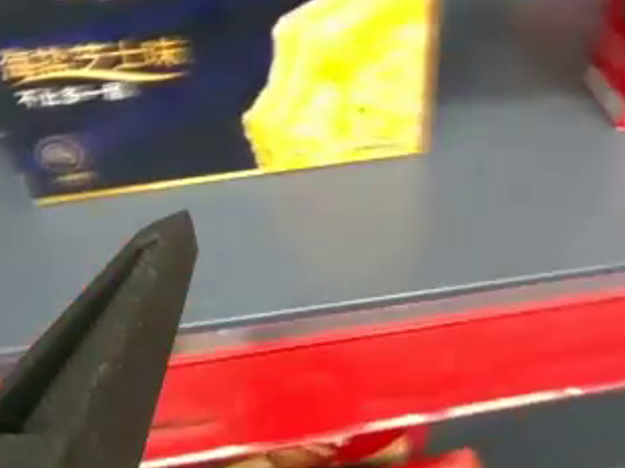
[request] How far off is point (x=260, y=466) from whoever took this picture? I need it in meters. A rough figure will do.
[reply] 0.62 meters.
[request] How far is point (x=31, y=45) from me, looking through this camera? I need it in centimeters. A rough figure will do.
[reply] 24 centimeters.
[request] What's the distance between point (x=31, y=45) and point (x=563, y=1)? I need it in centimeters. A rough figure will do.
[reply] 32 centimeters.
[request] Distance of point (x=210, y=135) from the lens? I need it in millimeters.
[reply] 274 millimeters.
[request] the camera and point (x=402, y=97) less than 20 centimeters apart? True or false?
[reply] False.
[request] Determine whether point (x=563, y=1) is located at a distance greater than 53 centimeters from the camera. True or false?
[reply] False.
